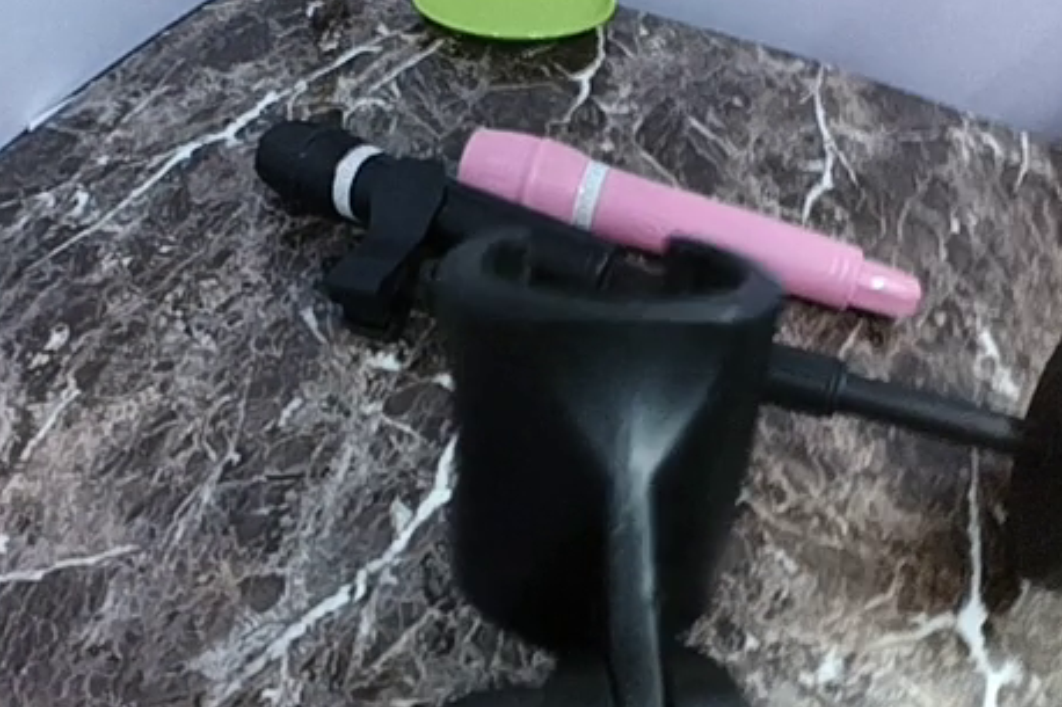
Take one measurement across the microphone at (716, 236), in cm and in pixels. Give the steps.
Actual size ≈ 23.4 cm
Endpoints: (465, 150), (916, 306)
Size in pixels = √((916 - 465)² + (306 - 150)²) = 477 px
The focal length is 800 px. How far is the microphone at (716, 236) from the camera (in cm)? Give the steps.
Distance = focal length · actual size / size in pixels = 800 · 23.4 / 477 = 39.2 cm
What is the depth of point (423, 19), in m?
0.556
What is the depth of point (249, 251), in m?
0.378
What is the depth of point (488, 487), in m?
0.082
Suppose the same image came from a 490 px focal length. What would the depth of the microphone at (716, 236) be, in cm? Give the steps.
Distance = focal length · actual size / size in pixels = 490 · 23.4 / 477 = 24.0 cm
